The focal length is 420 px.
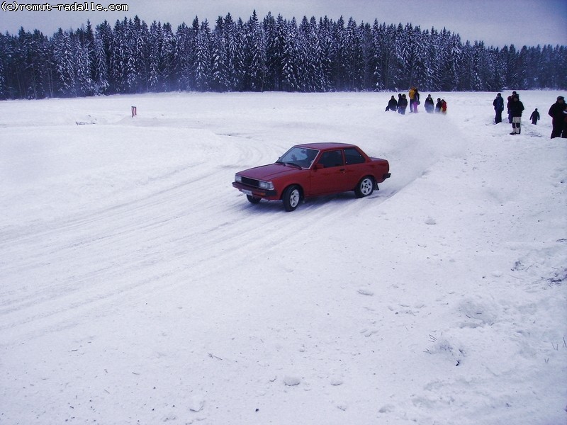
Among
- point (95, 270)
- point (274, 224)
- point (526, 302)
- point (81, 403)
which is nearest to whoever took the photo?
point (81, 403)

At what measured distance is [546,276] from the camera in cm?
580

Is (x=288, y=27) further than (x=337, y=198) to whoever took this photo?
Yes

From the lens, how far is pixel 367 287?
652 cm

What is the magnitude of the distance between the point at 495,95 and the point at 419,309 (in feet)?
206

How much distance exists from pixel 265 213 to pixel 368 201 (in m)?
3.01

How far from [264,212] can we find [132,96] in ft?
250

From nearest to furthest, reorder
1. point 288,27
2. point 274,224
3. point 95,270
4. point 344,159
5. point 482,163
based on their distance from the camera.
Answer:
point 95,270 → point 274,224 → point 344,159 → point 482,163 → point 288,27

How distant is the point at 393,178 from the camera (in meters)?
14.5

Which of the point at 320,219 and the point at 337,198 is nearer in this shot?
the point at 320,219

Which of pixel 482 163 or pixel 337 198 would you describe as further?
pixel 482 163

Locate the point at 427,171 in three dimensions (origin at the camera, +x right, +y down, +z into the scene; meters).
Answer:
(4.72, -1.34, 13.84)

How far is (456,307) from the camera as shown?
18.2 feet

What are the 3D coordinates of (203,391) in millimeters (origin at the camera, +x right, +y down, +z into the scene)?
(-824, 1833, 4309)

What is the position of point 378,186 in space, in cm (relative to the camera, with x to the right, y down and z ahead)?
(300, -81, 1325)

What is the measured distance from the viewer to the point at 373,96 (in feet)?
204

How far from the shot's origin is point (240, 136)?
2742cm

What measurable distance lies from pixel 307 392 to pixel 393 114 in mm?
29803

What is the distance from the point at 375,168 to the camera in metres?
12.3

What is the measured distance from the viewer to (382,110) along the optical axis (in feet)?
117

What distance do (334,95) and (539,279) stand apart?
62536mm

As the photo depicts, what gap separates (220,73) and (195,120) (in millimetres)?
44410

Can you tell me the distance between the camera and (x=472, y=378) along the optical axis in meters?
4.11
